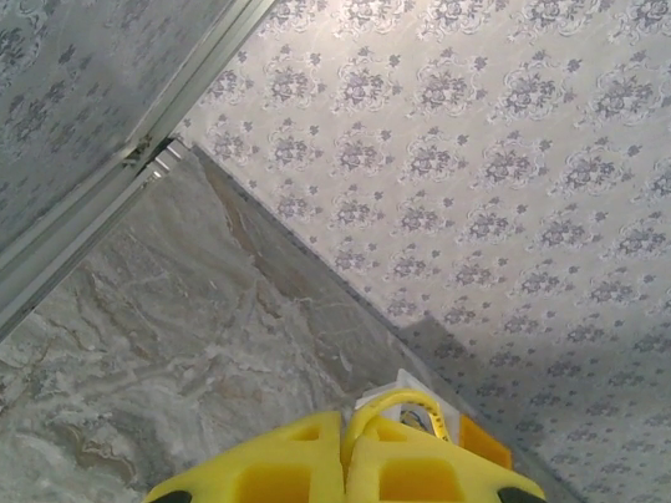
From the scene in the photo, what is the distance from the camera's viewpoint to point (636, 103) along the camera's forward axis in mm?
478

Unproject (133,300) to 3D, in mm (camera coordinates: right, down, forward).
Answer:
(-207, 50, 497)

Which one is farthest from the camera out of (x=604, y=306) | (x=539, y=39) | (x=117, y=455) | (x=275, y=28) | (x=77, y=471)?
(x=604, y=306)

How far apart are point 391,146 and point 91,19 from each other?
393mm

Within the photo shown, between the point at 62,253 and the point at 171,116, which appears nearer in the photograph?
the point at 62,253

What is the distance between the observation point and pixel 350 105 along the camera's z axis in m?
0.558

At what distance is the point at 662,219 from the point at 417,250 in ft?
0.941

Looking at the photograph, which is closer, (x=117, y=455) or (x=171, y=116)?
(x=117, y=455)

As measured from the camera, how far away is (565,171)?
1.779ft

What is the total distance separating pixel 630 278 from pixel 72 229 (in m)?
0.654

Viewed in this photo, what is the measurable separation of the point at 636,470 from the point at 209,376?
80.0 cm

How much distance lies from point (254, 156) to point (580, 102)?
384 millimetres

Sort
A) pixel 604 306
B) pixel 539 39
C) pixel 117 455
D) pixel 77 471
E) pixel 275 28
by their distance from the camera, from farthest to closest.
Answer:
pixel 604 306 > pixel 275 28 > pixel 539 39 > pixel 117 455 > pixel 77 471

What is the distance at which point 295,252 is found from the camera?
69.4 centimetres

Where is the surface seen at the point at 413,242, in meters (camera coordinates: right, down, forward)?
(0.106, -0.013, 0.664)

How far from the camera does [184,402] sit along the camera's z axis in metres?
0.489

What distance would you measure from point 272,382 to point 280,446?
515mm

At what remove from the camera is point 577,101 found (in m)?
0.491

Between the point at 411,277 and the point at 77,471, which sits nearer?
the point at 77,471

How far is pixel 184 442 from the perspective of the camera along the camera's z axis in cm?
47.1

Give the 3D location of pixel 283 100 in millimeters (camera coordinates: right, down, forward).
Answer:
(-62, -178, 575)

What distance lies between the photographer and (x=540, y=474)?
35.85 inches

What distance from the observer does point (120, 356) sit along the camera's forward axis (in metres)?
0.464
